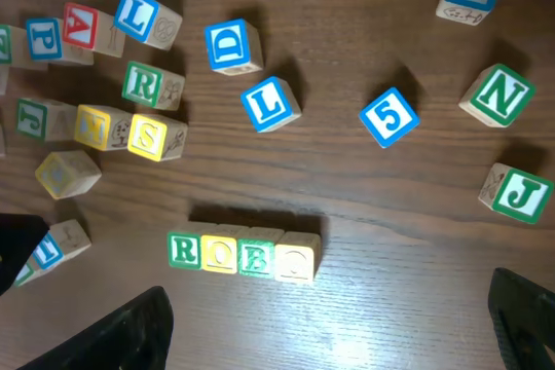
**If the yellow cube located at (156, 138) were pushed to the right in the image, would it end up nearer the photo's centre?
(1) no (2) yes**
2

**To slide the B-sided cube located at (102, 124) toward the centre of the photo, which side of it should you push on, left or right?
(1) left (2) right**
1

**Which side of the frame, left or right, is free of the B-sided cube located at (102, 124)?
(1) right (2) left**
1

